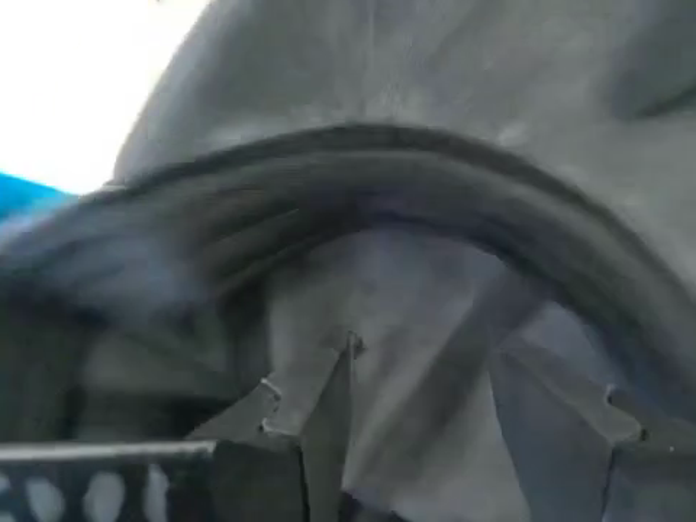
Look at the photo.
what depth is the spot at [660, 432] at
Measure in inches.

The camera sees the spot at [660, 432] at a depth of 2.3 in.

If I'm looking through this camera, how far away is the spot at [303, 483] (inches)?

The spot at [303, 483] lies at roughly 2.4 in from the camera.

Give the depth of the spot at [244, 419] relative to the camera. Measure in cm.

From the viewpoint of this photo, the spot at [244, 419] is 6.4 cm away.

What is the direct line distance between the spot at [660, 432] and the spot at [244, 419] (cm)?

Straight-line distance, the spot at [660, 432] to the spot at [244, 419]: 5.5 cm.

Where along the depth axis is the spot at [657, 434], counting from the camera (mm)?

The depth of the spot at [657, 434] is 58 mm.

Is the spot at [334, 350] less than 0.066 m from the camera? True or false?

false

